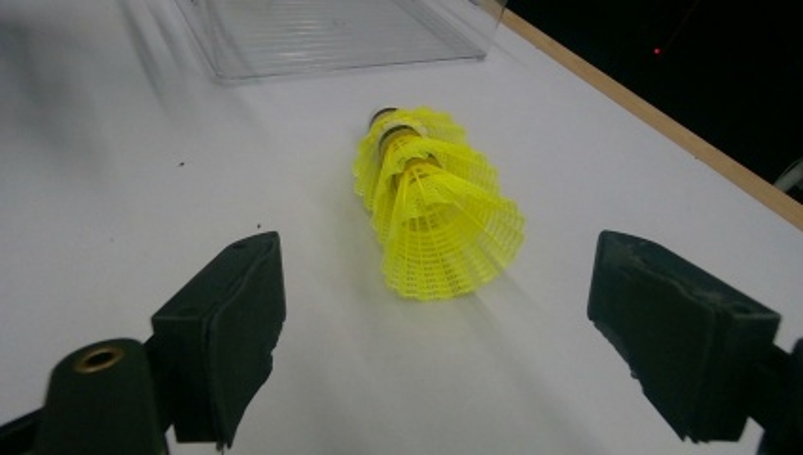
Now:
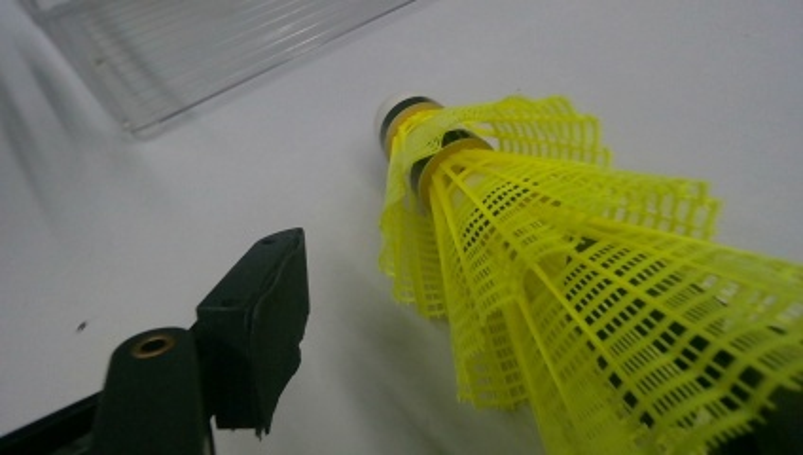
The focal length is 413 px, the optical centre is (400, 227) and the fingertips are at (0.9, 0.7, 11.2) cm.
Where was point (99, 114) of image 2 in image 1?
[197, 61]
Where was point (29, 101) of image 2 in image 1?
[153, 39]
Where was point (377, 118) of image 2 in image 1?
[371, 115]
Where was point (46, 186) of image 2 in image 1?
[165, 96]
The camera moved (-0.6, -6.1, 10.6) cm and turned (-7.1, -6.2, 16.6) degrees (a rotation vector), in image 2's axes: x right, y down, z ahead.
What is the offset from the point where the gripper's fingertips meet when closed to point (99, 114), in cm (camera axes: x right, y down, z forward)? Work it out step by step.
In image 1: (197, 61)
Lens distortion: small
With the camera's turn undone = (197, 61) rotated by (7.1, 6.2, -16.6) degrees = (196, 70)
Shift in x = 196 - 99 = 97 px
Pixels from centre = 196 - 400 = -204 px
Depth = (focal length · move right - pixels from centre · move ahead) / shift = (413 · (-0.6) - (-204) · 10.6) / 97 = (-247.8 - (-2162.4)) / 97 = 1914.6 / 97 = 19.7 cm
Right of the camera = (x - centre x) · depth / focal length = (99 - 400) · 19.7 / 413 = -14.4 cm
Down from the camera = (y - centre y) · depth / focal length = (114 - 227) · 19.7 / 413 = -5.4 cm
Offset = (right, down, depth) - fingertips = (-14.4, -5.4, 19.7) - (0.9, 0.7, 11.2) = (-15.3, -6.1, 8.5) cm
Between the fingers? no
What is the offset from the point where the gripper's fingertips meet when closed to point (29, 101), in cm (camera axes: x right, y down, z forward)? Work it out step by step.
In image 1: (153, 39)
Lens distortion: small
With the camera's turn undone = (153, 39) rotated by (7.1, 6.2, -16.6) degrees = (150, 62)
Shift in x = 150 - 29 = 121 px
Pixels from centre = 150 - 400 = -250 px
Depth = (focal length · move right - pixels from centre · move ahead) / shift = (413 · (-0.6) - (-250) · 10.6) / 121 = (-247.8 - (-2650)) / 121 = 2402.2 / 121 = 19.9 cm
Right of the camera ≈ -18.1 cm
Down from the camera ≈ -6.1 cm
Offset = (right, down, depth) - fingertips = (-18.1, -6.1, 19.9) - (0.9, 0.7, 11.2) = (-19.0, -6.8, 8.7) cm
Between the fingers? no
